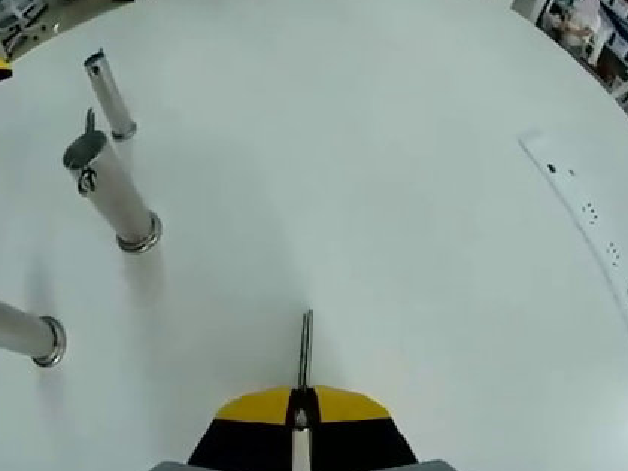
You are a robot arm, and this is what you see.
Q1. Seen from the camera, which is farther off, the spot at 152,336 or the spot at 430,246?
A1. the spot at 430,246

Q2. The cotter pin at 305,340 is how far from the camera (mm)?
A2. 133 millimetres

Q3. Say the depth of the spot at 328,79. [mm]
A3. 229 millimetres

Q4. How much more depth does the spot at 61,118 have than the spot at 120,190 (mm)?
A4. 80 millimetres

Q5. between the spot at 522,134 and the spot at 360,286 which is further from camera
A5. the spot at 522,134

